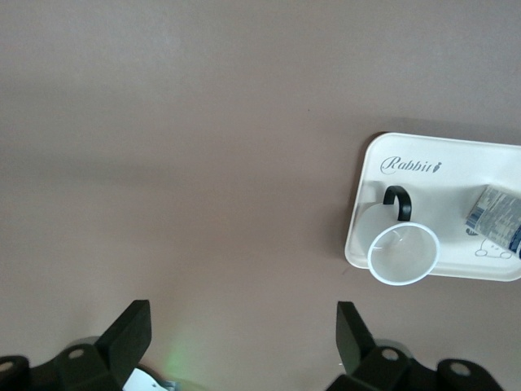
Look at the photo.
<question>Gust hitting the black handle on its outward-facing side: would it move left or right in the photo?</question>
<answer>left</answer>
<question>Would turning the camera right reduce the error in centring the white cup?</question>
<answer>yes</answer>
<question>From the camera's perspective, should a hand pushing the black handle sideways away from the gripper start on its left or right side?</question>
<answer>left</answer>
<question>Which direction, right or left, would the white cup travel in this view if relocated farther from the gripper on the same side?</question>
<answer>right</answer>
